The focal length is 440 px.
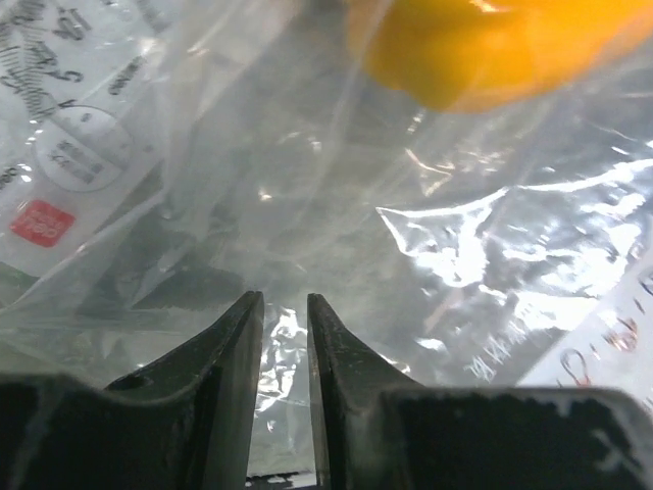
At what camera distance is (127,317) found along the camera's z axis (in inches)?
5.97

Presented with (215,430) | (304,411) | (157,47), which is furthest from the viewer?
(304,411)

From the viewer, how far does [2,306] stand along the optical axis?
0.128 metres

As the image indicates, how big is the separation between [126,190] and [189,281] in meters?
0.043

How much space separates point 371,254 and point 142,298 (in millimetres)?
99

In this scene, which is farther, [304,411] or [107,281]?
[304,411]

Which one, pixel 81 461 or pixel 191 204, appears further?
pixel 191 204

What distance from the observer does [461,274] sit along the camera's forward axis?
241mm

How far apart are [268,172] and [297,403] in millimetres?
129

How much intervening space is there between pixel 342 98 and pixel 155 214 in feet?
0.246

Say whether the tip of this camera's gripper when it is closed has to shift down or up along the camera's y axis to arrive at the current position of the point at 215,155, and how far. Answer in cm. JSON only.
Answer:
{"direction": "up", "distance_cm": 4.7}

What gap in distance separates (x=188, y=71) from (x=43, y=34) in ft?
0.118

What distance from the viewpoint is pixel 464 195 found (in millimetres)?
212

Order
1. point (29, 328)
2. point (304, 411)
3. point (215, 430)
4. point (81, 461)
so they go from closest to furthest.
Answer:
point (81, 461)
point (215, 430)
point (29, 328)
point (304, 411)

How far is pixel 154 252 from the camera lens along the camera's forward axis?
145 millimetres

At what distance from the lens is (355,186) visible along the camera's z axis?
0.176 m

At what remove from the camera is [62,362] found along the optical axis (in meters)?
0.148

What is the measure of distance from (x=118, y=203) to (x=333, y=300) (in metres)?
0.104

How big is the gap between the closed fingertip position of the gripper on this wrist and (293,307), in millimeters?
44

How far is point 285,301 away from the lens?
187 millimetres

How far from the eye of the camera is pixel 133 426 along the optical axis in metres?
0.039

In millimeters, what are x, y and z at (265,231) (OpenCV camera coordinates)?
(-23, -5, 165)

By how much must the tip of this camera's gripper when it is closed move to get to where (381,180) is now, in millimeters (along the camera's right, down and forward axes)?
(37, -45, 33)

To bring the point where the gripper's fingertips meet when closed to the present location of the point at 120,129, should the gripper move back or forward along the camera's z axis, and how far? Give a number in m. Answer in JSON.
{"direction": "back", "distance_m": 0.029}

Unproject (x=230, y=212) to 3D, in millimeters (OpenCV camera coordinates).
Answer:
(-34, -11, 153)

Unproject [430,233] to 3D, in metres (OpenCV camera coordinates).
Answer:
(0.049, -0.006, 0.212)

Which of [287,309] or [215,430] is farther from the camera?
[287,309]
